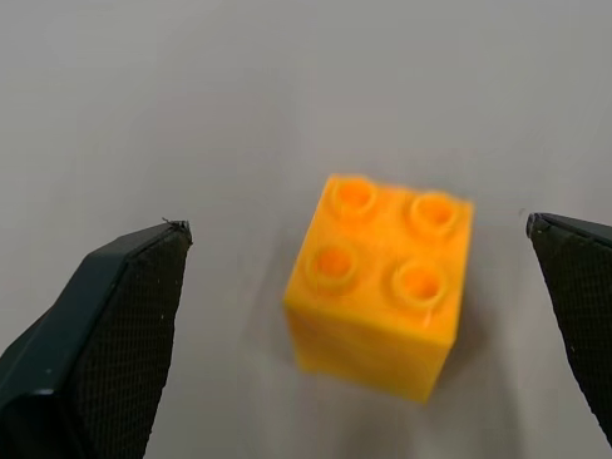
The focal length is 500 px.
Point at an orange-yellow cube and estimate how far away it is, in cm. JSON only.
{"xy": [380, 285], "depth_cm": 10.3}
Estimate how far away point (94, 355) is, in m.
0.060
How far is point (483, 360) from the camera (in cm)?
12.2
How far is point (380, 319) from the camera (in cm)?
9.9
